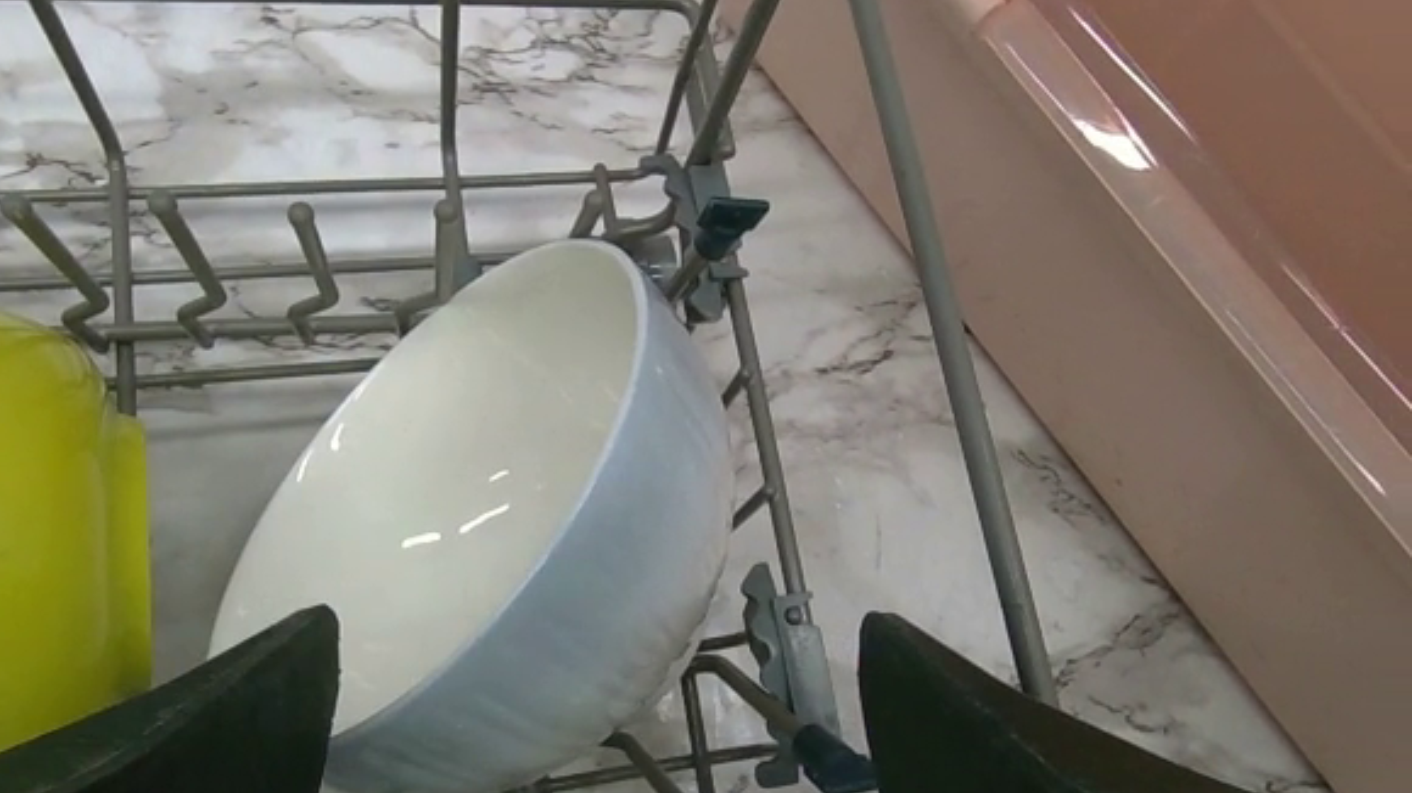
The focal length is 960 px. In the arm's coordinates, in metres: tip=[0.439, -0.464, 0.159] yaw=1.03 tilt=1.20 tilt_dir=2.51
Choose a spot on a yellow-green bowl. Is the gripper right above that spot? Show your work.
Yellow-green bowl: at (3, 575)
Where the gripper would land: (593, 638)
Gap right in the image ≈ -0.093 m
Gap up in the image ≈ 0.009 m
Image right, in the arm's axes = (cos(yaw), sin(yaw)) = (cos(1.03), sin(1.03)) = (0.515, 0.857)
Image up, in the arm's axes = (-sin(yaw), cos(yaw)) = (-0.857, 0.515)
Move = gap right × image right + gap up × image up = -0.093 × (0.515, 0.857) + 0.009 × (-0.857, 0.515) = (-0.056, -0.075) m
Target = tip + move = (0.439, -0.464) + (-0.056, -0.075) = (0.383, -0.539) m
Length of the move = √((-0.056)² + (-0.075)²) = 0.094 m
Lined up (within 0.02 m)? 0.094 ≥ 0.02, so no
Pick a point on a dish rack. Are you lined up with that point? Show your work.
Dish rack: at (699, 246)
Where the gripper would land: (593, 638)
Gap right in the image ≈ 0.026 m
Gap up in the image ≈ 0.089 m
Image right, in the arm's axes = (cos(yaw), sin(yaw)) = (cos(1.03), sin(1.03)) = (0.515, 0.857)
Image up, in the arm's axes = (-sin(yaw), cos(yaw)) = (-0.857, 0.515)
Move = gap right × image right + gap up × image up = 0.026 × (0.515, 0.857) + 0.089 × (-0.857, 0.515) = (-0.063, 0.068) m
Target = tip + move = (0.439, -0.464) + (-0.063, 0.068) = (0.376, -0.396) m
Length of the move = √((-0.063)² + 0.068²) = 0.093 m
Lined up (within 0.02 m)? 0.093 ≥ 0.02, so no
